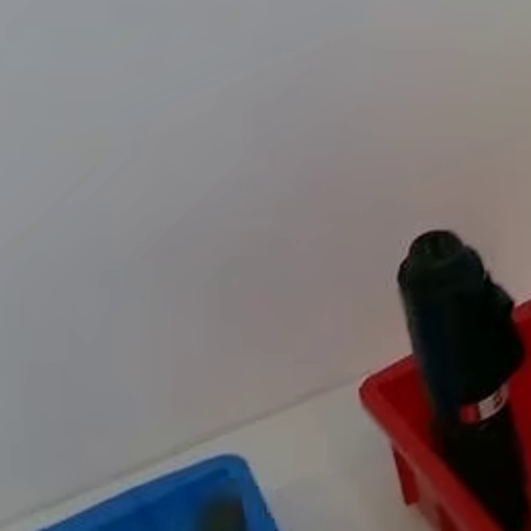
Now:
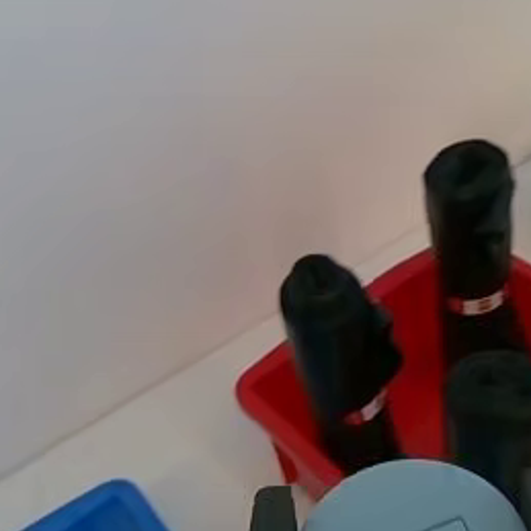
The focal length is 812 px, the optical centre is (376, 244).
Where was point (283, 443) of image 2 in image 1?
[398, 441]
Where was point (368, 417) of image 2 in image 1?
[484, 415]
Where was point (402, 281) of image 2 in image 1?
out of view
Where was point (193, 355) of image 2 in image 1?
[339, 379]
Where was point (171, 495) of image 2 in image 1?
[292, 503]
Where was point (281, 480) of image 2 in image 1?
[403, 503]
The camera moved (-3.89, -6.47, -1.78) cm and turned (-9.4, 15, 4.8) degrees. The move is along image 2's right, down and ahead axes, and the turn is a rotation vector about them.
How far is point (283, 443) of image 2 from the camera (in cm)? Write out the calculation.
Match in image 1: (398, 441)
Lens distortion: small
Corrected for the turn = (398, 441) rotated by (9.4, -15, -4.8) degrees = (195, 313)
Disparity in y = 313 − 443 = -130 px
Pixels from centre = 313 − 244 = 69 px
Depth = (focal length × move down − pixels from centre × move ahead) ÷ disparity = (812 × (-6.47) − 69 × (-1.78)) ÷ (-130) = (-5253.64 − (-122.82)) ÷ (-130) = -5130.82 ÷ (-130) = 39.5 cm
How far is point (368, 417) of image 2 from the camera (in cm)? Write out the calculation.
Match in image 1: (484, 415)
Lens distortion: small
Corrected for the turn = (484, 415) rotated by (9.4, -15, -4.8) degrees = (278, 278)
Disparity in y = 278 − 417 = -139 px
Pixels from centre = 278 − 244 = 34 px
Depth = (focal length × move down − pixels from centre × move ahead) ÷ disparity = (812 × (-6.47) − 34 × (-1.78)) ÷ (-139) = (-5253.64 − (-60.52)) ÷ (-139) = -5193.12 ÷ (-139) = 37.4 cm
